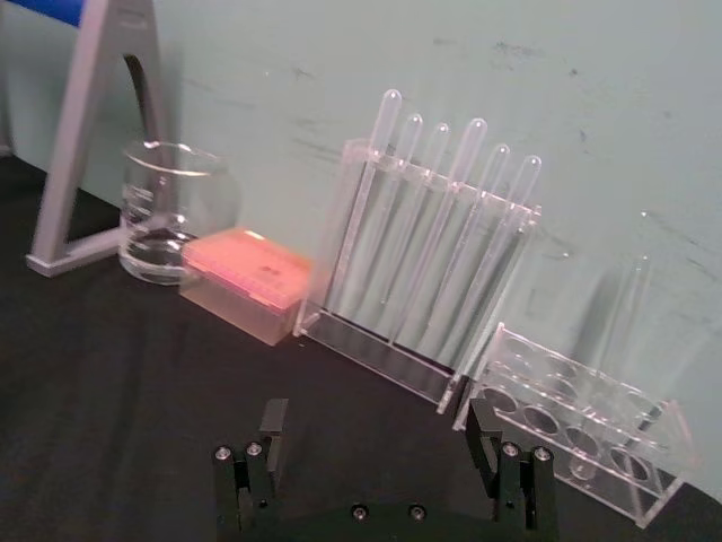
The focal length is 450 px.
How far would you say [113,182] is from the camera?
54.3 centimetres

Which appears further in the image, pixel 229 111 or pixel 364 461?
pixel 229 111

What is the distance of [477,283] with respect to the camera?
0.403m

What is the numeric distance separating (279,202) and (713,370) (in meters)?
0.416

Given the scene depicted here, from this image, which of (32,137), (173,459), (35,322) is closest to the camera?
(173,459)

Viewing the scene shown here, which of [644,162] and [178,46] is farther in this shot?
[178,46]

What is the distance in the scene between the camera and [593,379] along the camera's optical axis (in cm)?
39.0

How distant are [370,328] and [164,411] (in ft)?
0.727

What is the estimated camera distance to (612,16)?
0.310 meters

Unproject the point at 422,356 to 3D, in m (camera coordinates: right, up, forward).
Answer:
(0.065, -0.086, 0.447)

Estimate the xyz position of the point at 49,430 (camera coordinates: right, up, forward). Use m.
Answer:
(-0.187, -0.096, 0.266)

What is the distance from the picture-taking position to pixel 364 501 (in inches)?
11.24

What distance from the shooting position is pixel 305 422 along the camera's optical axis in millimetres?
329

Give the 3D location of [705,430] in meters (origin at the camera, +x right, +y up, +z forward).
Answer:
(0.297, -0.136, 0.376)

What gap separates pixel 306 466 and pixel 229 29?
0.396m

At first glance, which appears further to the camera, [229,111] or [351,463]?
[229,111]

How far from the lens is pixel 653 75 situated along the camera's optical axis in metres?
0.311

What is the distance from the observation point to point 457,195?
0.354 m

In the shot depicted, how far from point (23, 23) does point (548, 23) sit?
578 millimetres

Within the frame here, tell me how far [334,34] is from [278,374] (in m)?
0.298

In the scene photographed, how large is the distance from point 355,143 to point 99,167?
1.138 feet

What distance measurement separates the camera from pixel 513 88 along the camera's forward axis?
0.347 meters

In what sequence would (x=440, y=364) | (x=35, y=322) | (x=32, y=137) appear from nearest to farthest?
(x=35, y=322) < (x=440, y=364) < (x=32, y=137)
